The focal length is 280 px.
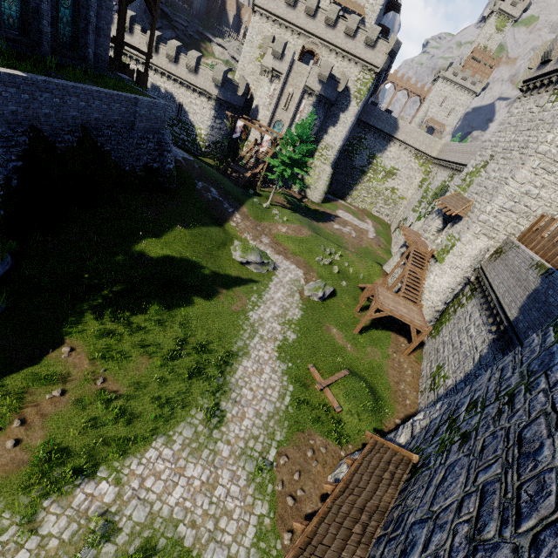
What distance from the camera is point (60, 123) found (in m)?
14.5

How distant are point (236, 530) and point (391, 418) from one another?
10.2 meters

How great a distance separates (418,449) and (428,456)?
1226 mm

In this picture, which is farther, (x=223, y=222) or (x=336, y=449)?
(x=223, y=222)

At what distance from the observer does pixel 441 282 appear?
21891 millimetres

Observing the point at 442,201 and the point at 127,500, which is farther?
the point at 442,201

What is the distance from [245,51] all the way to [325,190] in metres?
23.5

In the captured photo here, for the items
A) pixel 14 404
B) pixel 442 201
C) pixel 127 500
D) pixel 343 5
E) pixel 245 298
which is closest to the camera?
pixel 127 500

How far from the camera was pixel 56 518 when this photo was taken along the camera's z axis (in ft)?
25.6

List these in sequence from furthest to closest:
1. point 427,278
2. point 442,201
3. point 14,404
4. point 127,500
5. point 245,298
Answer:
point 442,201
point 427,278
point 245,298
point 14,404
point 127,500

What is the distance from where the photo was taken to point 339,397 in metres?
15.2

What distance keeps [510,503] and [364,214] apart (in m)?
52.1

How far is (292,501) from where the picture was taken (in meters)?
10.4

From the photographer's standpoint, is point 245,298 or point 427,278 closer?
point 245,298

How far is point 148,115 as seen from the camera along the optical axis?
1981 centimetres

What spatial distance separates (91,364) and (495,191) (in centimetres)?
2657

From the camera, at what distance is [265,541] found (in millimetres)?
9273

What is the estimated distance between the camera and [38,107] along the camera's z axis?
13203 mm

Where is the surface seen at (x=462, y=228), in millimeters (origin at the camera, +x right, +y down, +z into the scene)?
(14277, -3900, 21703)

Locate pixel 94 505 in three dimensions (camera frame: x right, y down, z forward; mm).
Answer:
(-5499, 6747, 8320)

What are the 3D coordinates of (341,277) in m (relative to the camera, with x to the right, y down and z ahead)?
(6.27, -0.13, 28.05)

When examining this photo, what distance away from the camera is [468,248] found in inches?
821

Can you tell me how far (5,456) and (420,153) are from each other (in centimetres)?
5875
